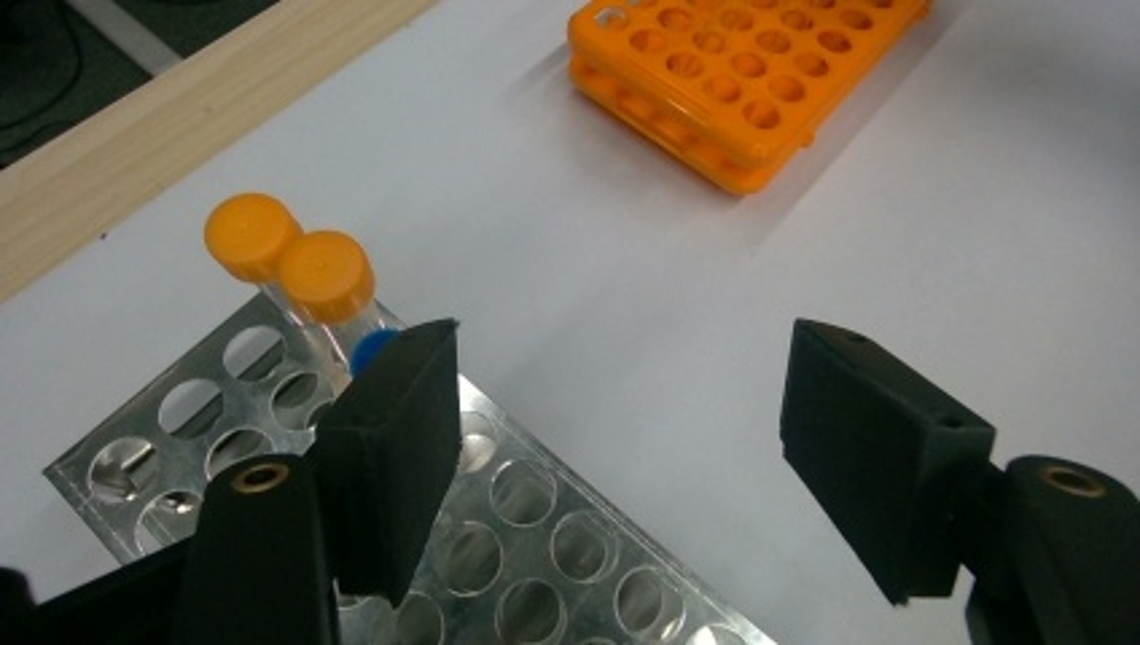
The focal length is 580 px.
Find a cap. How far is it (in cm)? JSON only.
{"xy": [251, 224], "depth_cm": 14.2}
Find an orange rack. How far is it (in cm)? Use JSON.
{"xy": [727, 73], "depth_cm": 27.5}
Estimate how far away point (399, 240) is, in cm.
28.6
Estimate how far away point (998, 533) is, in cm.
6.5
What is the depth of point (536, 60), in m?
0.338
